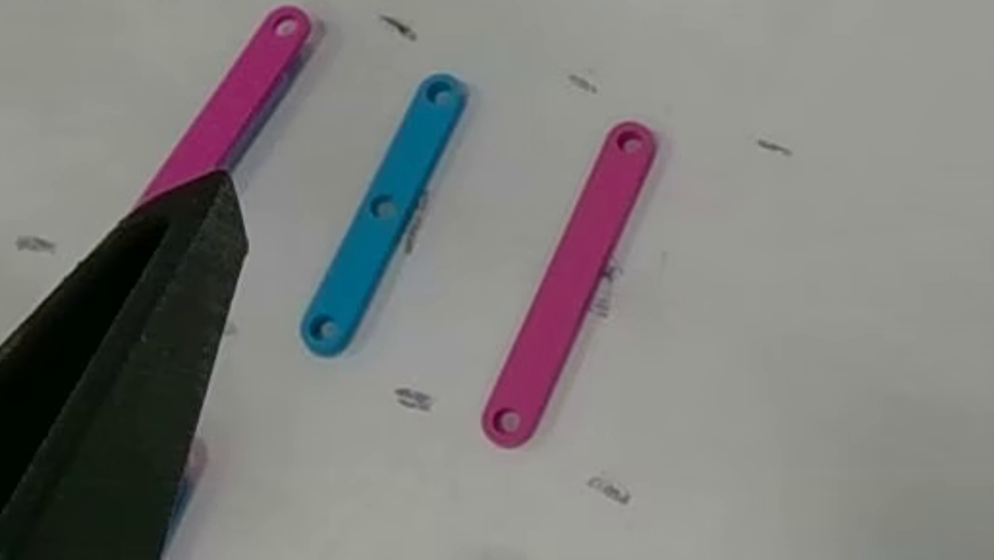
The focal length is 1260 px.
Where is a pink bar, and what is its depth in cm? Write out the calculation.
Position in the image: (529, 377)
Endpoints: (499, 445), (639, 125)
Span in the image = √((639 − 499)² + (445 − 125)²) = 349 px
True span ≈ 12.9 cm
Distance from the camera = focal length × true span ÷ span in the image = 1260 × 12.9 ÷ 349 = 46.6 cm
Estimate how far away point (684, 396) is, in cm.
42.9
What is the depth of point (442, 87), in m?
0.490
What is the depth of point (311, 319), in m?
0.450
